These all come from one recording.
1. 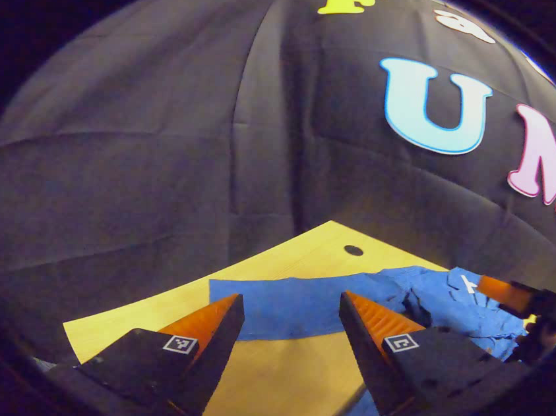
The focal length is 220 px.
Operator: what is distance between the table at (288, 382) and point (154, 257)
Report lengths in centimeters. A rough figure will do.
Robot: 63 cm
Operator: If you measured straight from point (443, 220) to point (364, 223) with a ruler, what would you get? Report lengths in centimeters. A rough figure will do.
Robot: 24 cm
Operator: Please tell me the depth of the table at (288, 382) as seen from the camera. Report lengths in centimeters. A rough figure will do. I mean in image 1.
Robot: 16 cm
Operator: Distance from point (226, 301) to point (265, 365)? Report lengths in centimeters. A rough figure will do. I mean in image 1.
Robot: 15 cm
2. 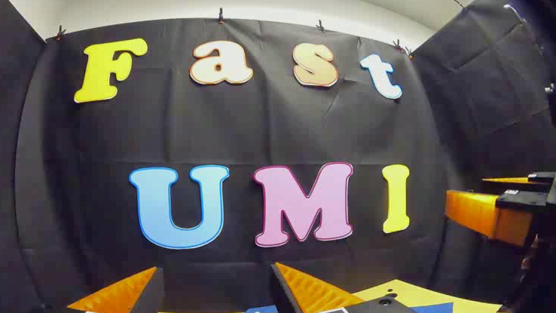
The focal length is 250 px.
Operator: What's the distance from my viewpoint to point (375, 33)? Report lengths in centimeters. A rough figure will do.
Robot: 129 cm
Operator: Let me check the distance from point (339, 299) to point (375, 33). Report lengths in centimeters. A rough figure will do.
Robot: 167 cm
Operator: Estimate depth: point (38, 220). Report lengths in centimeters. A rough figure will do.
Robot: 50 cm
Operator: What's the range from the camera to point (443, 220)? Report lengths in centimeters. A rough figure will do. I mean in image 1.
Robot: 45 cm
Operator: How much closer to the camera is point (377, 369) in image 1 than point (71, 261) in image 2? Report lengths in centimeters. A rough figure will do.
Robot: 49 cm
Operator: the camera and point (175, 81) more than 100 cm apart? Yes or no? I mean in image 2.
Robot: no
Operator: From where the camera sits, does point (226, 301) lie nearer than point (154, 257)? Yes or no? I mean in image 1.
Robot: yes
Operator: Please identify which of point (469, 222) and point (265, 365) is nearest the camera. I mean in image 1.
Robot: point (265, 365)
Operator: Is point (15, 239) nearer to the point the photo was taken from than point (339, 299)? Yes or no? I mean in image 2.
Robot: no
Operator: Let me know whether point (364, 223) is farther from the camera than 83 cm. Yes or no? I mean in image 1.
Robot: no
